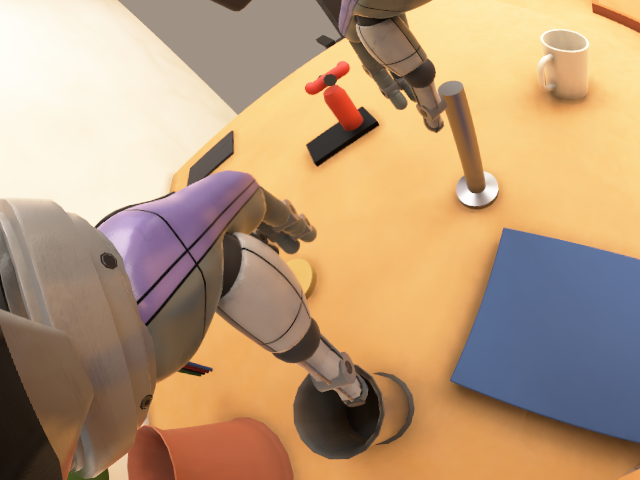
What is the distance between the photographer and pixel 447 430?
0.243 meters

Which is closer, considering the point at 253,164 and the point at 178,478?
the point at 178,478

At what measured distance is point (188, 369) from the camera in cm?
37.7

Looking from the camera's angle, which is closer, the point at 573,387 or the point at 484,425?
the point at 573,387

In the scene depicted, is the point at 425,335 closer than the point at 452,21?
Yes

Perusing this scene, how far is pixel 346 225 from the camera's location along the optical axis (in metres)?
0.458

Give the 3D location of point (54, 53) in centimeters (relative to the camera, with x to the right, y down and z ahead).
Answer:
(-107.6, -75.6, 66.2)

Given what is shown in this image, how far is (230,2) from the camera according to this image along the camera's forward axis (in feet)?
0.221

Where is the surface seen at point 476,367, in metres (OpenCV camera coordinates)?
(0.153, 0.125, 0.241)

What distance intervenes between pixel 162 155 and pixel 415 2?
126.0 cm

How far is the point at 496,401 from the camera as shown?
9.09 inches

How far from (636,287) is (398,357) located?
28.5 centimetres

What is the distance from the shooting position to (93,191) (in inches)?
27.07

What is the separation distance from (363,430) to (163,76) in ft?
6.618

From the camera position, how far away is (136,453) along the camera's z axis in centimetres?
25.7

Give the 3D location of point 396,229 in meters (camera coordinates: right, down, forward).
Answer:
(0.107, -0.015, 0.403)

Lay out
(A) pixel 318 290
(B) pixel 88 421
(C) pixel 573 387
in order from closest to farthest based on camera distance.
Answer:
(B) pixel 88 421 → (C) pixel 573 387 → (A) pixel 318 290

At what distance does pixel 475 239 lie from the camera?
13.00 inches

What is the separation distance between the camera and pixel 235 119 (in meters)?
1.004

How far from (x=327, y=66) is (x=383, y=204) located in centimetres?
62.4

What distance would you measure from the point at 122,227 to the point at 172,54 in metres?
2.522

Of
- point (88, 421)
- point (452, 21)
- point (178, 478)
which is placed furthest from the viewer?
point (452, 21)

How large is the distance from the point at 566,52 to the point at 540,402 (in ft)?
1.481
